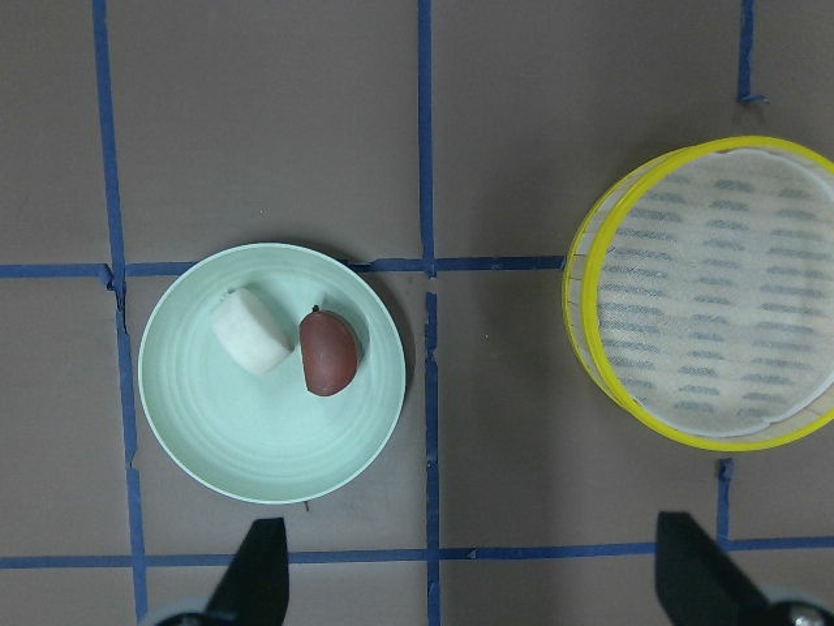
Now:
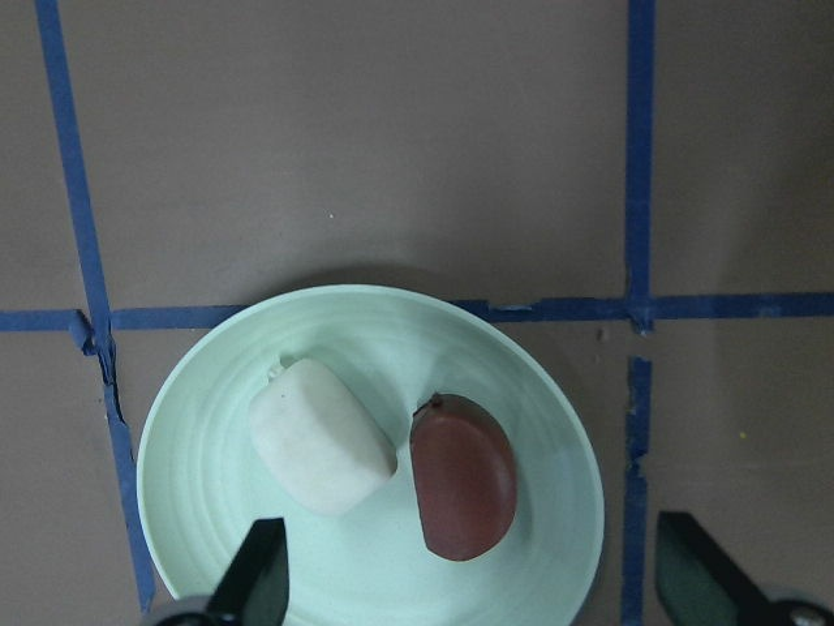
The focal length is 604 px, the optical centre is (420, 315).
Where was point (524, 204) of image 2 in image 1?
[366, 207]
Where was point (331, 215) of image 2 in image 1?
[260, 211]
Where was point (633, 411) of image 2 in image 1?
[428, 322]
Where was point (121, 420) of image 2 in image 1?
[126, 332]
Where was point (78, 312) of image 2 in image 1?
[105, 265]
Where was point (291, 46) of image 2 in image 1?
[242, 120]
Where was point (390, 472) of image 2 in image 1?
[289, 351]
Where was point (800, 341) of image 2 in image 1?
[513, 282]
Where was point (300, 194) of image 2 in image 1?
[243, 199]
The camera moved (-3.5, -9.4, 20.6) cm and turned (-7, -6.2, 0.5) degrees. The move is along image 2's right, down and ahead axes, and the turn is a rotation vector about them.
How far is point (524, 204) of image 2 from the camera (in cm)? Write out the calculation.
In image 1: (366, 207)
Lens distortion: small
Without the rotation = (366, 207) rotated by (7, 6.2, -0.5) degrees = (430, 129)
Parallax in x = 430 - 524 = -94 px
Pixels from centre = 430 - 420 = 10 px
Depth = (focal length * move right - pixels from centre * move ahead) / parallax = (604 * (-3.5) - 10 * 20.6) / (-94) = (-2114 - 206) / (-94) = -2320 / (-94) = 24.7 cm
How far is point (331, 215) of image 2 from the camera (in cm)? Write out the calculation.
In image 1: (260, 211)
Lens distortion: small
Without the rotation = (260, 211) rotated by (7, 6.2, -0.5) degrees = (324, 137)
Parallax in y = 137 - 215 = -78 px
Pixels from centre = 137 - 315 = -178 px
Depth = (focal length * move down - pixels from centre * move ahead) / parallax = (604 * (-9.4) - (-178) * 20.6) / (-78) = (-5677.6 - (-3666.8)) / (-78) = -2010.8 / (-78) = 25.8 cm
